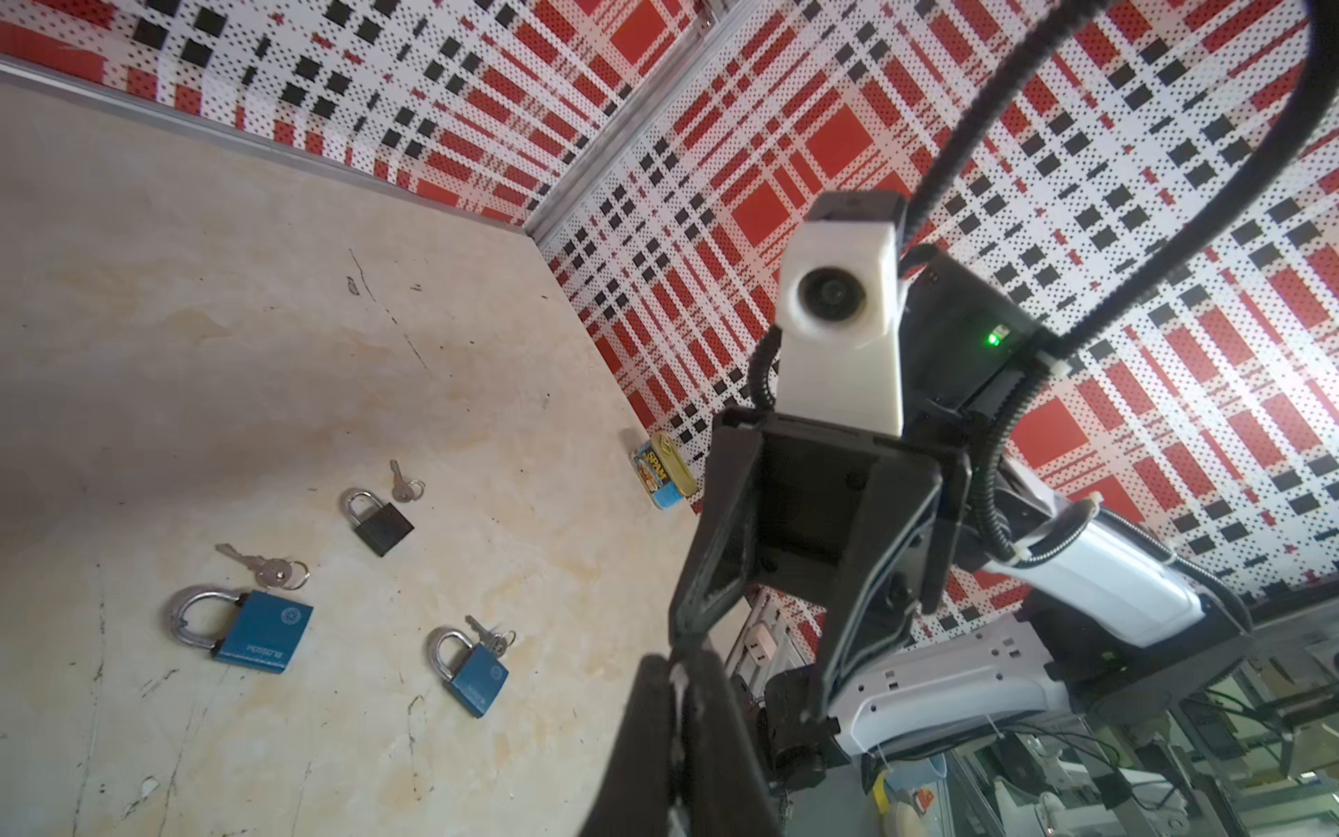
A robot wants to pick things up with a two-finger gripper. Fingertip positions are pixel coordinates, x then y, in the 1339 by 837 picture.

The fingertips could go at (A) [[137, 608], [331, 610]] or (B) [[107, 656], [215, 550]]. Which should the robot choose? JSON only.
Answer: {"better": "A", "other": "slips"}

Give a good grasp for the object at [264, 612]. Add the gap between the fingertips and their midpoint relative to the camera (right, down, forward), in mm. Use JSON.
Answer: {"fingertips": [[193, 685], [275, 576]], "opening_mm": 64, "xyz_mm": [-261, 116, 278]}

